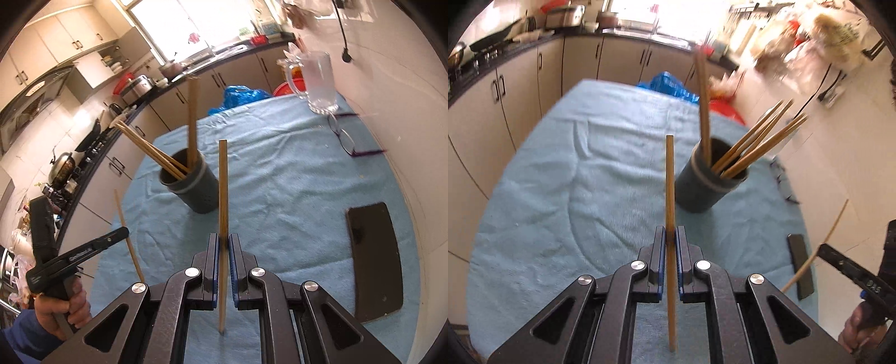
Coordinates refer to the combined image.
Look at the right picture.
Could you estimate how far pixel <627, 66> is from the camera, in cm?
I'd say 109.5 centimetres.
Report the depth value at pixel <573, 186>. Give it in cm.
23.1 centimetres, roughly.
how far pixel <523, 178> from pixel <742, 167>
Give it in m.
It's about 0.336 metres.
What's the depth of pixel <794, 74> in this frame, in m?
Approximately 0.445 metres.
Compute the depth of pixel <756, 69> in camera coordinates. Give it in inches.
Around 30.0 inches.
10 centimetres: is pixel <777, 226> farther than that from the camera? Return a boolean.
True
